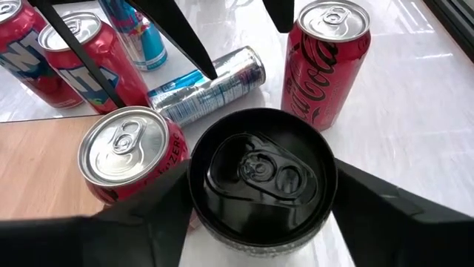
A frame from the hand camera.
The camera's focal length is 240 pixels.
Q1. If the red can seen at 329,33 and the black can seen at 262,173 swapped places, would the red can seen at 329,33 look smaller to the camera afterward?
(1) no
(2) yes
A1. 1

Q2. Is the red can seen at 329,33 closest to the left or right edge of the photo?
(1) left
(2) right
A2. 2

